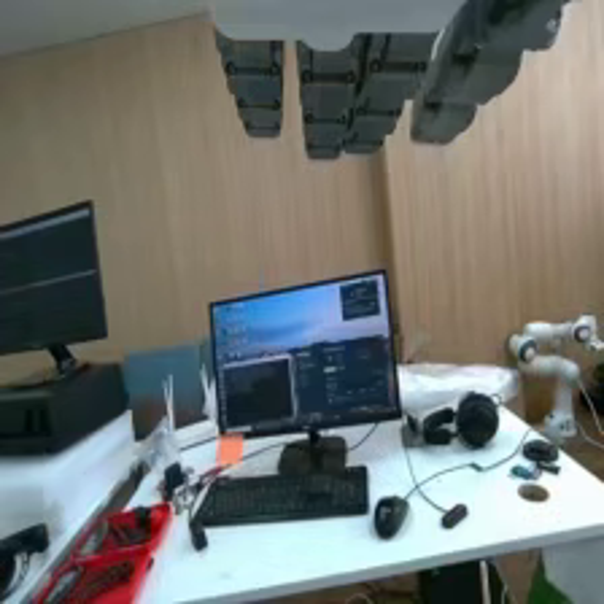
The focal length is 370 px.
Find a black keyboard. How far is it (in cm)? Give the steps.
Location: (254, 500)
Edge pixels: (202, 504), (368, 490)
Size in the image = √((368 − 202)² + (504 − 490)²) = 167 px
Physical size ≈ 44.4 cm
Distance = focal length × physical size / size in the image = 370 × 44.4 / 167 = 98.4 cm
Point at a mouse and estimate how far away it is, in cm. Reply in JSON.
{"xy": [389, 516], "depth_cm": 79.5}
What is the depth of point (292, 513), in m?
0.895
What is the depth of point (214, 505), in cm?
97.2
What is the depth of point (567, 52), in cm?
261.2
